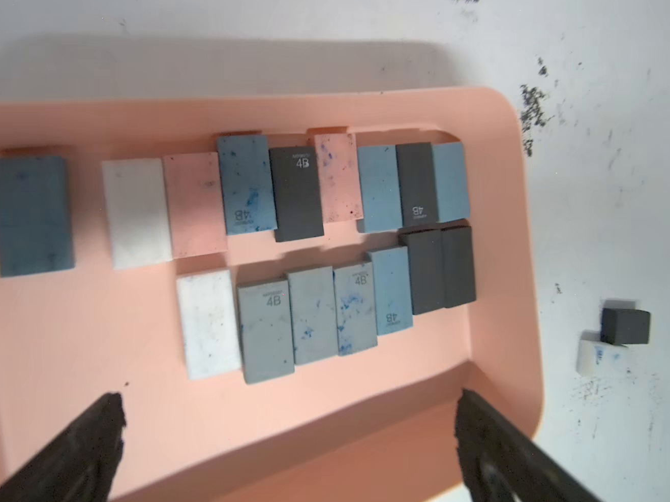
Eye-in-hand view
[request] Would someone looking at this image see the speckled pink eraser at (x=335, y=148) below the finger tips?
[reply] no
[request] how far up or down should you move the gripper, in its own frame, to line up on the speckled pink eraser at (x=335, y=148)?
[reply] up: 1.4 inches
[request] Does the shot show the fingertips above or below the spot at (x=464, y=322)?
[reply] below
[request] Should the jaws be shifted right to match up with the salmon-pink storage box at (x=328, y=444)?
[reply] yes
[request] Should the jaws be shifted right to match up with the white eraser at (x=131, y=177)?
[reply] no
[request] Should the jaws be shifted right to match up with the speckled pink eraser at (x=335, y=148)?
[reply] yes
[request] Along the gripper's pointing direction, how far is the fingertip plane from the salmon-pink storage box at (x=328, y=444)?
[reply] 2.1 inches
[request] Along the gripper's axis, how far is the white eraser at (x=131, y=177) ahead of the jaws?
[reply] 3.1 inches
